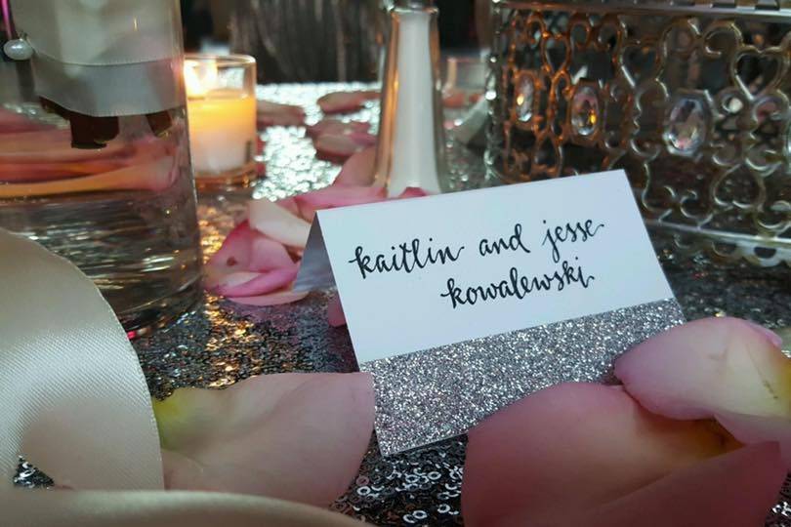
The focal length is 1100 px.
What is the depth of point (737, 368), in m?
0.273
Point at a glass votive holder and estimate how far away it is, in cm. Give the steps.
Pixel: (222, 118)
Edge pixels: (218, 55), (225, 185)
Apparent size = √((225 - 218)² + (185 - 55)²) = 130 px
Actual size ≈ 5.6 cm
Depth = focal length × actual size / apparent size = 1100 × 5.6 / 130 = 47.4 cm
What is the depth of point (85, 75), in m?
0.293
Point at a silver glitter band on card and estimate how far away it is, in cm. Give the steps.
Pixel: (501, 372)
Edge pixels: (378, 413), (683, 313)
Apparent size = √((683 - 378)² + (413 - 313)²) = 321 px
Actual size ≈ 8.4 cm
Depth = focal length × actual size / apparent size = 1100 × 8.4 / 321 = 28.8 cm
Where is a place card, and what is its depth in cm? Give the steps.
Pixel: (488, 297)
Edge pixels: (295, 288), (658, 264)
Apparent size = √((658 - 295)² + (288 - 264)²) = 364 px
Actual size ≈ 9.9 cm
Depth = focal length × actual size / apparent size = 1100 × 9.9 / 364 = 29.9 cm
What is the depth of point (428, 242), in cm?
29.6
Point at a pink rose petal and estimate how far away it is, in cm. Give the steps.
Pixel: (270, 436)
Edge pixels: (162, 444), (371, 426)
Apparent size = √((371 - 162)² + (444 - 426)²) = 210 px
Actual size ≈ 5.0 cm
Depth = focal length × actual size / apparent size = 1100 × 5.0 / 210 = 26.2 cm
